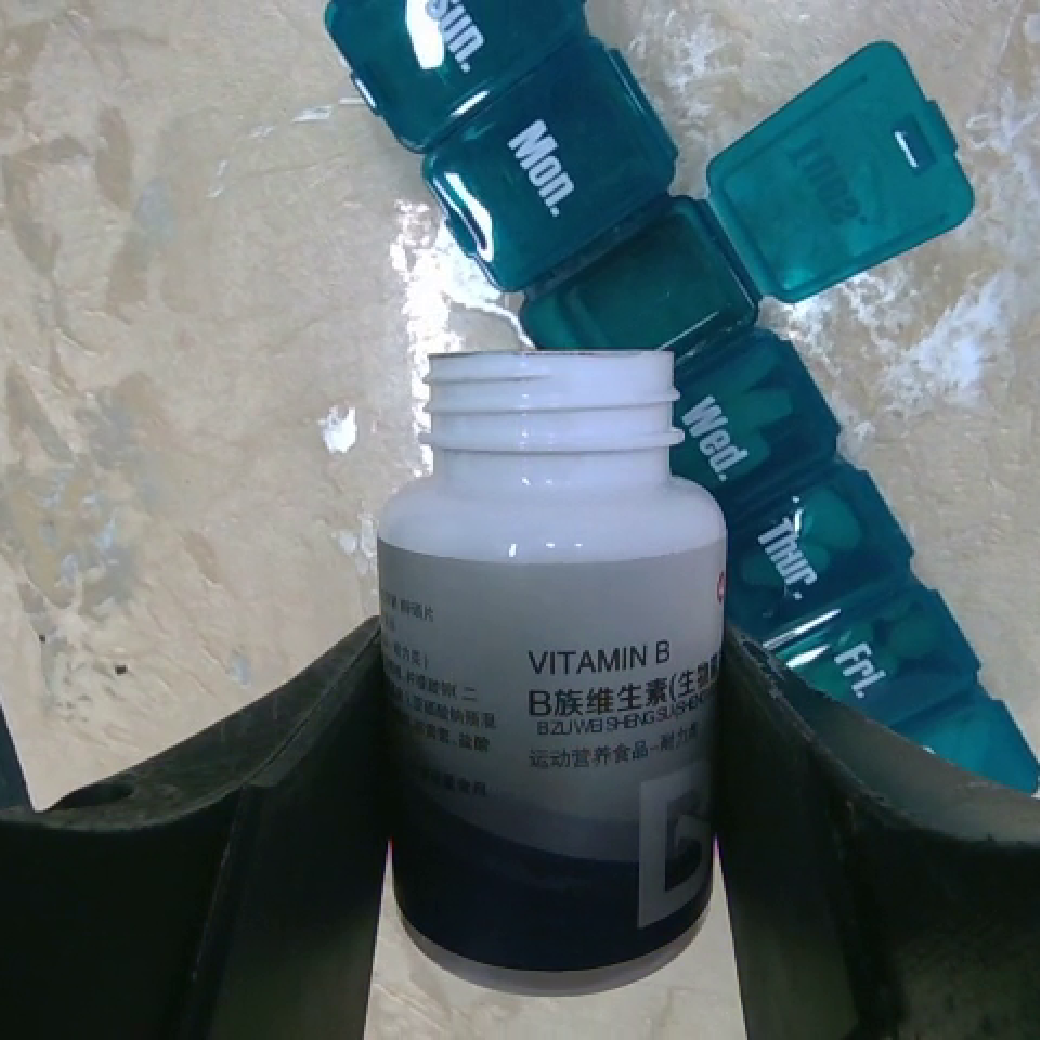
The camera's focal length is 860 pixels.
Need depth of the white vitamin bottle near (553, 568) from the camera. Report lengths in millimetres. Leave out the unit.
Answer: 101
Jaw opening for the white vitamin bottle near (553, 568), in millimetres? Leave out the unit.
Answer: 44
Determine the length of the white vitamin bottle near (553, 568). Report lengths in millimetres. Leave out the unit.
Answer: 84
